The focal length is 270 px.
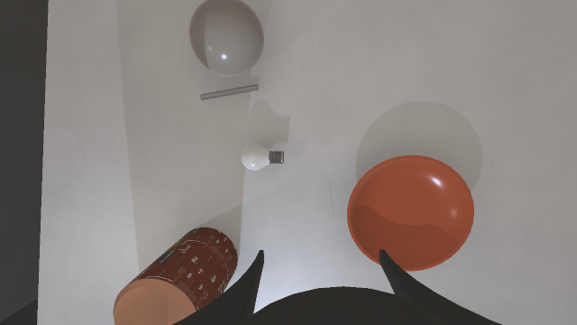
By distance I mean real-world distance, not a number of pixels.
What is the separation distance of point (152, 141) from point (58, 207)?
0.158 metres

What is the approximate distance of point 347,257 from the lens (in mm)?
299

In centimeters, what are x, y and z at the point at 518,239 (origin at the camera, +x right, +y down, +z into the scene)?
(23.8, 8.0, 27.4)

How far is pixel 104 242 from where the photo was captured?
33.3 cm

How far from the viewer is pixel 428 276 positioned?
29.1 cm

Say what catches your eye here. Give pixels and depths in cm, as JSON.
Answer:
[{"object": "bowl", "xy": [410, 212], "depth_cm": 27.8}, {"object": "ball", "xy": [226, 36], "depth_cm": 21.2}, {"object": "can", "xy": [178, 280], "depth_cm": 21.5}, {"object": "bulb", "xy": [260, 157], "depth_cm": 26.6}]

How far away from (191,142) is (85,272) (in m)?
0.230

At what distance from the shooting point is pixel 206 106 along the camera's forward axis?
0.289m

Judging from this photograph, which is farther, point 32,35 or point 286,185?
point 32,35

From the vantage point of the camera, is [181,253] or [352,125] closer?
[181,253]

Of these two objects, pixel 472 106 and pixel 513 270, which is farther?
pixel 513 270

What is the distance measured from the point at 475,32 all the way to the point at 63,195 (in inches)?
19.22

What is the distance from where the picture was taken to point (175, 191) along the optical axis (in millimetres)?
310

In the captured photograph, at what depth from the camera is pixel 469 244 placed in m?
0.281

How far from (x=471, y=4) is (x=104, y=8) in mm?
370

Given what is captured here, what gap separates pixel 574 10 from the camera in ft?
0.775

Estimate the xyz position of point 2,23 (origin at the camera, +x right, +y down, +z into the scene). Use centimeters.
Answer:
(-52.9, -25.7, 49.0)

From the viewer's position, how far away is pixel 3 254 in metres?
0.582
